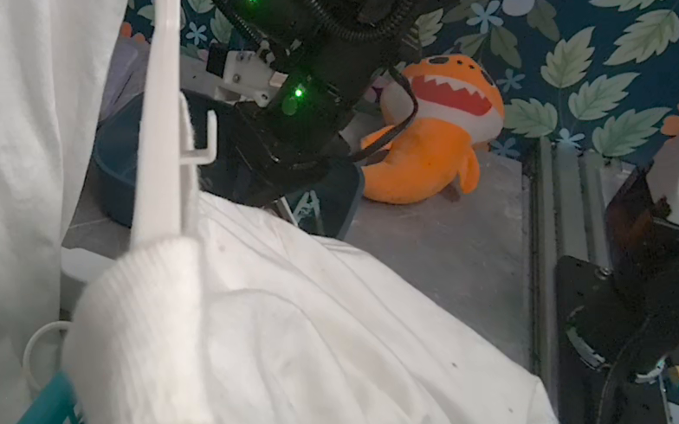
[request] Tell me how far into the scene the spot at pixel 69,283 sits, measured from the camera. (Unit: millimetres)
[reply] approx. 418 millimeters
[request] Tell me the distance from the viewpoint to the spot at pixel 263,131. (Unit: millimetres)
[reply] approx. 458 millimeters
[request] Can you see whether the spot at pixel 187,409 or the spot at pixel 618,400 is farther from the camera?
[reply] the spot at pixel 618,400
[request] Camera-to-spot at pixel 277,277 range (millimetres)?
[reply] approx. 314 millimeters
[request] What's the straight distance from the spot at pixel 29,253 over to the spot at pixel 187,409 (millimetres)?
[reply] approx. 347 millimeters
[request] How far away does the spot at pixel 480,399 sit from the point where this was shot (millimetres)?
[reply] approx. 352 millimeters
